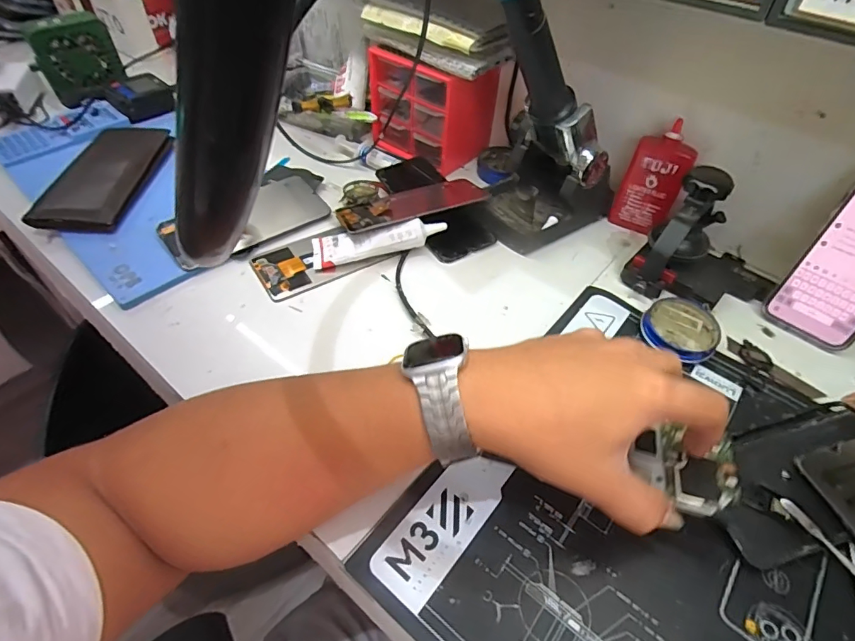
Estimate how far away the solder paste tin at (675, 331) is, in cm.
43.1
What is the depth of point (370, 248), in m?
0.47
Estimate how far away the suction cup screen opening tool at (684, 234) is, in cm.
44.3
